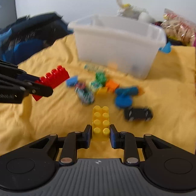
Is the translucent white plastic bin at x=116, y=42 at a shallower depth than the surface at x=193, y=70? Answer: Yes
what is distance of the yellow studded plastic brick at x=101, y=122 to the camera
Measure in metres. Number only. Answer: 0.133
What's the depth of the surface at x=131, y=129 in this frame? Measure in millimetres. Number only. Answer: 204
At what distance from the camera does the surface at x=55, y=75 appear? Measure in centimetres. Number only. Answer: 17.2
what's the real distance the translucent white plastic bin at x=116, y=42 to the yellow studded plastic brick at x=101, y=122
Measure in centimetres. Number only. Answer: 21.2
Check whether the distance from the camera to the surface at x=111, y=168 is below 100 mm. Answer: Yes
